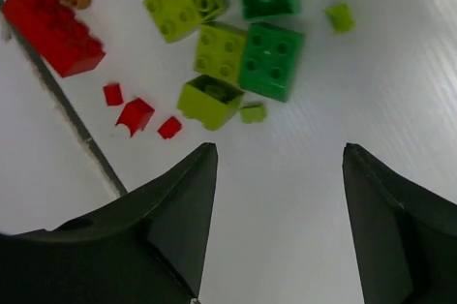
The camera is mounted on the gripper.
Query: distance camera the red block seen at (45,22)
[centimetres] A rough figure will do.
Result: around 26cm
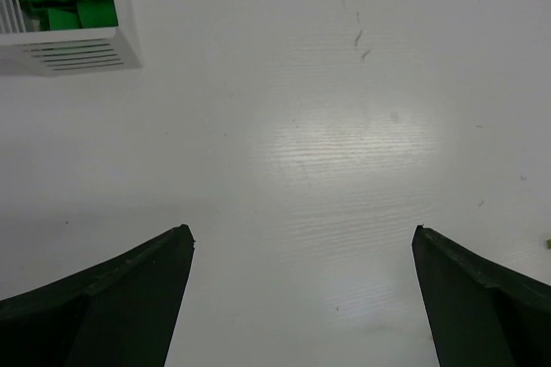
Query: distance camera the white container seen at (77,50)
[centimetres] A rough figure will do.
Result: around 25cm
